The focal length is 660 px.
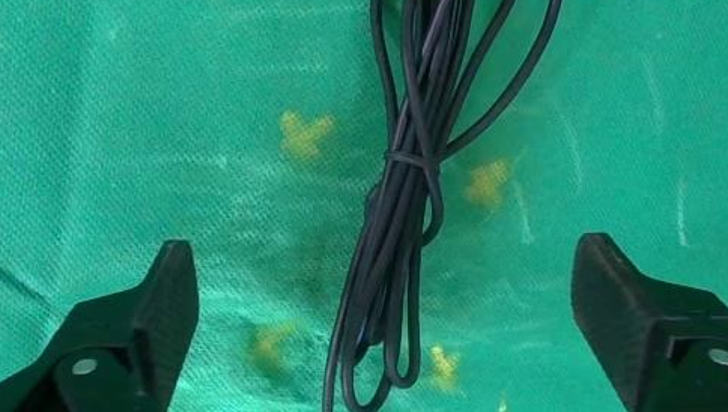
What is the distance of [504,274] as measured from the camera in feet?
0.648

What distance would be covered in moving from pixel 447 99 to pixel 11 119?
10.6 centimetres

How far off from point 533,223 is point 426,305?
0.040 m

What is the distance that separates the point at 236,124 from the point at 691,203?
0.145 meters

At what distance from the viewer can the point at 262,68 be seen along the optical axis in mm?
164

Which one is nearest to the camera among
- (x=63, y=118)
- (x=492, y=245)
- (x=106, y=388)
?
(x=106, y=388)

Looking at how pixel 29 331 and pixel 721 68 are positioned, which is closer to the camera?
pixel 29 331

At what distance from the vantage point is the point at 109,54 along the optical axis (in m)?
0.153

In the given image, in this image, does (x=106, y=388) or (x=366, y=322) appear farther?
(x=366, y=322)

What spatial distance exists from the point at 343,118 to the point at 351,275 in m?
0.042

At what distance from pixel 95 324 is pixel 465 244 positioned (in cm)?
11.0

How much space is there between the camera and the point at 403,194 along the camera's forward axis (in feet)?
0.556

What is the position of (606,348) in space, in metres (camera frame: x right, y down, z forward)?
(0.050, 0.030, 0.137)

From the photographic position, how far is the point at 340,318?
7.10 inches

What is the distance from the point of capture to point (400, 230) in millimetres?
173

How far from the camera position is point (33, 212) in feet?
0.511

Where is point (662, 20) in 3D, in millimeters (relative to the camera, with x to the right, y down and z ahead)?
(86, -54, 194)

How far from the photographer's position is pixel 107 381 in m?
0.097

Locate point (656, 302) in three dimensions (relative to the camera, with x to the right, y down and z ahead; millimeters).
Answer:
(54, 18, 122)

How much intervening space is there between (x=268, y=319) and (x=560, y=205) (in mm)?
92

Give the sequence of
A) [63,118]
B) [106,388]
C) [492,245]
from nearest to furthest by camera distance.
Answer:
[106,388] < [63,118] < [492,245]

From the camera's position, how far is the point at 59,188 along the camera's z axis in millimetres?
156
